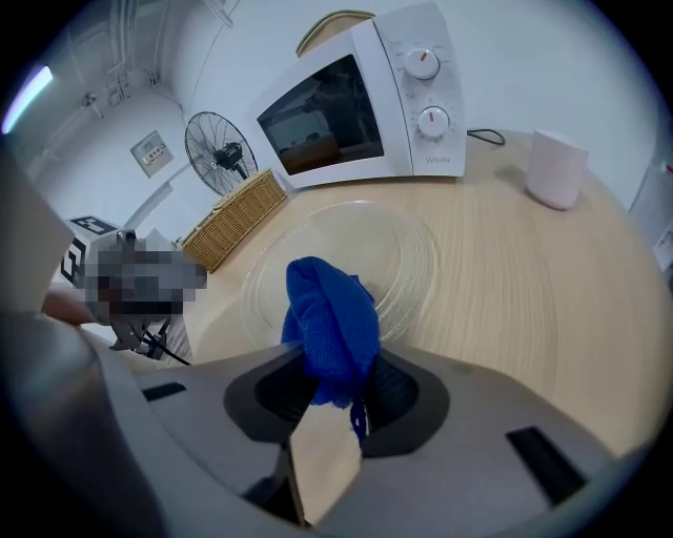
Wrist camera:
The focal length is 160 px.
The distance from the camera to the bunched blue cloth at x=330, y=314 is 92 millimeters.
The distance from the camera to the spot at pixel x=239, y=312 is 199 millimeters.
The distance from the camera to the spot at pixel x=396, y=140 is 197 millimeters.
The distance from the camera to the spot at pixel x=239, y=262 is 300 millimeters.
